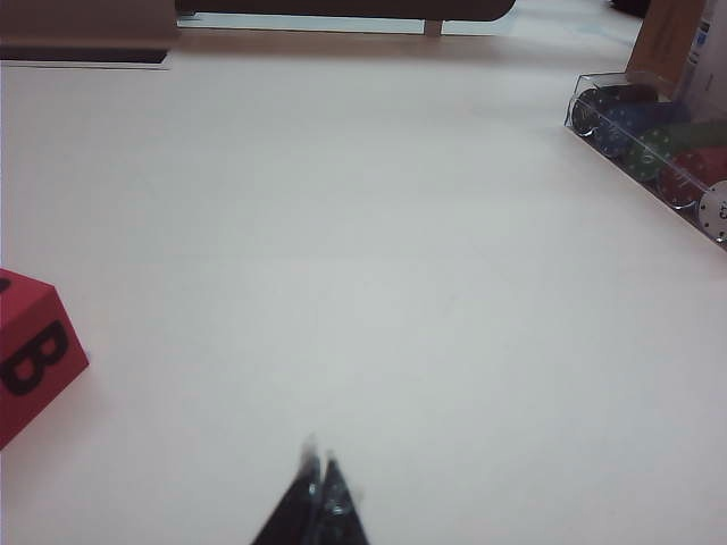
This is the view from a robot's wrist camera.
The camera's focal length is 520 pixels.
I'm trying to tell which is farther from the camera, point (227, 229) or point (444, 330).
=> point (227, 229)
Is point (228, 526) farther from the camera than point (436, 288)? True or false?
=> false
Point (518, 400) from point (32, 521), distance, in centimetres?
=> 20.3
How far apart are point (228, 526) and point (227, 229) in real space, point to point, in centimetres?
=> 19.3
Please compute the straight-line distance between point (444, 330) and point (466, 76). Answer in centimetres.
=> 40.9
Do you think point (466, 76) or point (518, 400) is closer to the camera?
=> point (518, 400)
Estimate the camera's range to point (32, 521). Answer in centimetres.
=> 18.8
